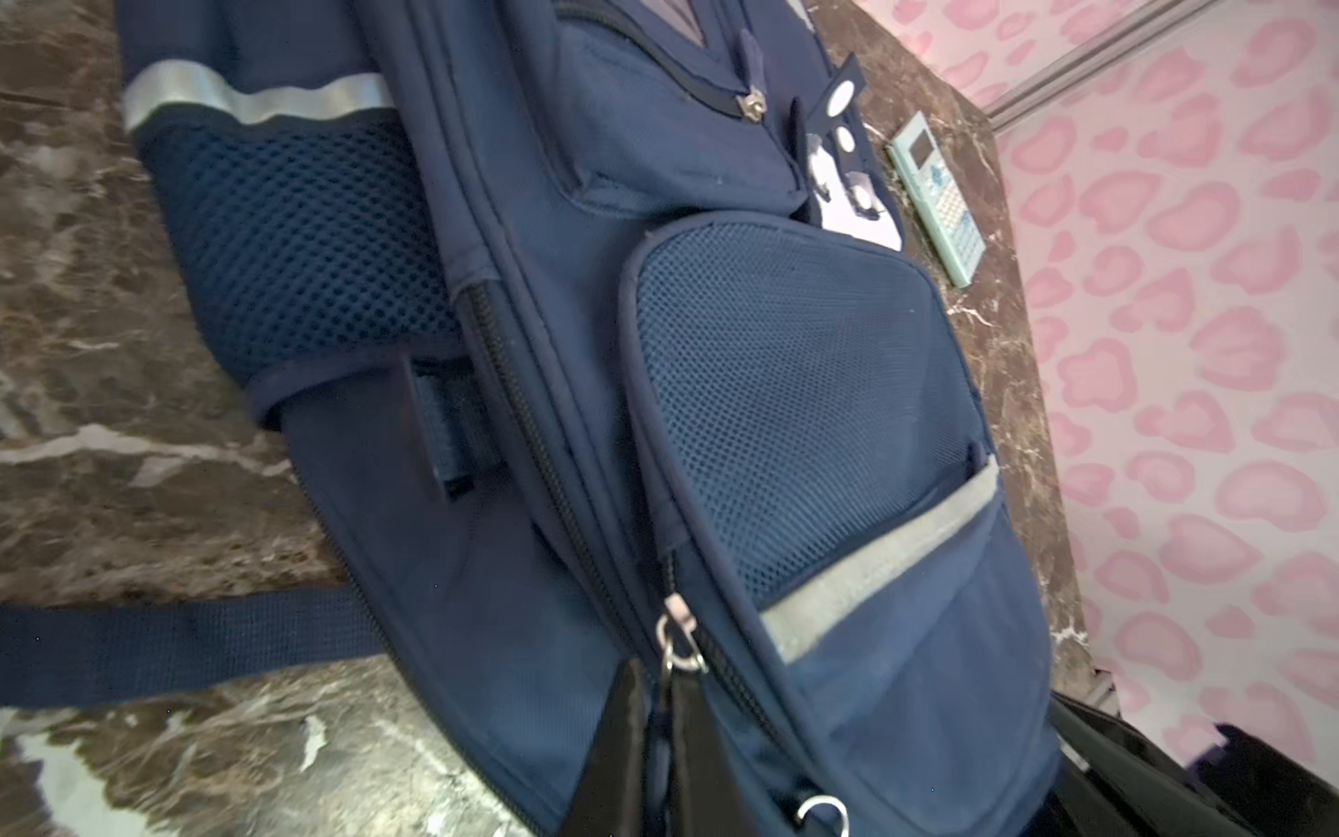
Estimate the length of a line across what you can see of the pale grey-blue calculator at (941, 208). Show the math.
Real span ≈ 15.8 cm
Edge pixels: (903, 129), (973, 274)
Span in pixels = √((973 - 903)² + (274 - 129)²) = 161 px
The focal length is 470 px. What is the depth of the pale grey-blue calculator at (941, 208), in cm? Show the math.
Depth = focal length × real span / span in pixels = 470 × 15.8 / 161 = 46.1 cm
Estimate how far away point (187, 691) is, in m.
0.145
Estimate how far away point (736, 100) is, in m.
0.206
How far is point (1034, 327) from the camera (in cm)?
67.4
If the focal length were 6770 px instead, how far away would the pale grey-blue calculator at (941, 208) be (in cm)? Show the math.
Depth = focal length × real span / span in pixels = 6770 × 15.8 / 161 = 664.4 cm
